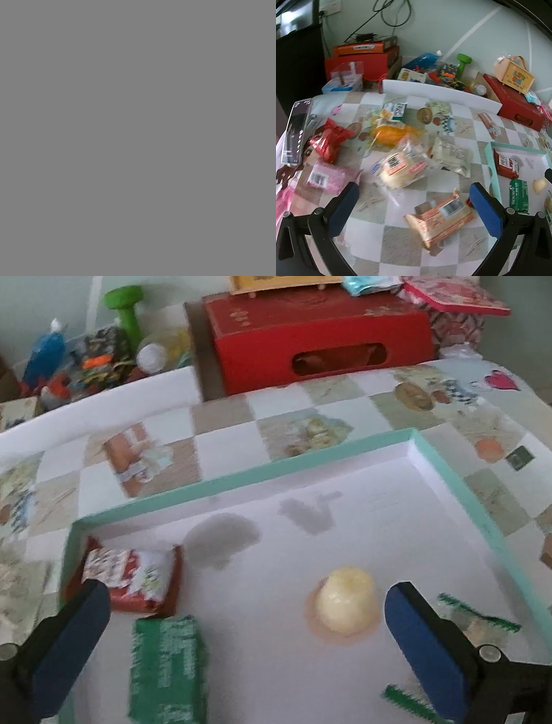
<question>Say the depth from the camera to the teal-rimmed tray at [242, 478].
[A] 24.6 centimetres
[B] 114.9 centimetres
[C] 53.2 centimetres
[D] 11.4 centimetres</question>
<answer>[A] 24.6 centimetres</answer>
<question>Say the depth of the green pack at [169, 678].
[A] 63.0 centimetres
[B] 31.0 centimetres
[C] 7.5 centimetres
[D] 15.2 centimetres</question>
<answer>[D] 15.2 centimetres</answer>
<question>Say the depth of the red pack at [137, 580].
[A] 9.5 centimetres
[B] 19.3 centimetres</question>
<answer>[B] 19.3 centimetres</answer>
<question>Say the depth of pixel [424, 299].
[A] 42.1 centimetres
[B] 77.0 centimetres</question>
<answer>[A] 42.1 centimetres</answer>
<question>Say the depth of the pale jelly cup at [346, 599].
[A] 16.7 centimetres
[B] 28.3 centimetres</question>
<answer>[A] 16.7 centimetres</answer>
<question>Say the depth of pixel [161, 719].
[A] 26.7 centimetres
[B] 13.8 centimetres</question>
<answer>[B] 13.8 centimetres</answer>
